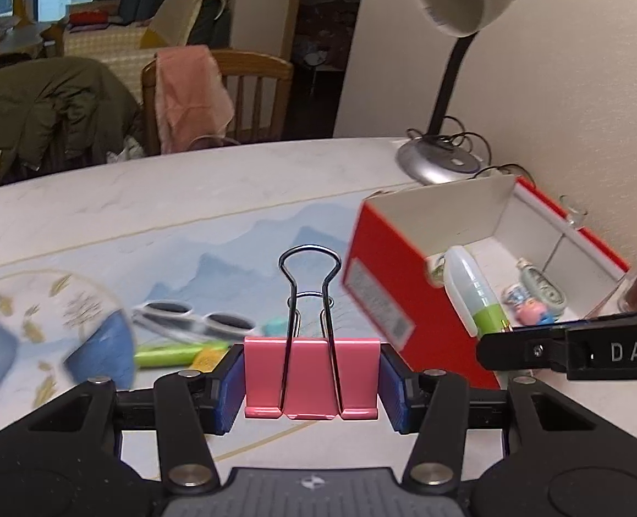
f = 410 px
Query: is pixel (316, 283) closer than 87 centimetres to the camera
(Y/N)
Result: Y.
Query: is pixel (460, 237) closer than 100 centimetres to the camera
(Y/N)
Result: Y.
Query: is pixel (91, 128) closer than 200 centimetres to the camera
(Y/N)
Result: Y.
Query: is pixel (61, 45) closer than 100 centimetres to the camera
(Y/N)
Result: N.
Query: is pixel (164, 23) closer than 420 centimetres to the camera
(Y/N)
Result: Y.
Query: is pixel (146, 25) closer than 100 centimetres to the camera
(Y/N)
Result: N.
